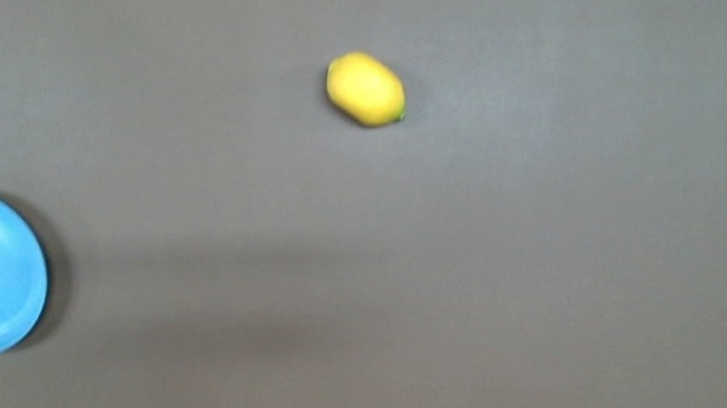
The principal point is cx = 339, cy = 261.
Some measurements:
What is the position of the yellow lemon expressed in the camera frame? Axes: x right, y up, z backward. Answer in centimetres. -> 2.9, 17.4, -55.6
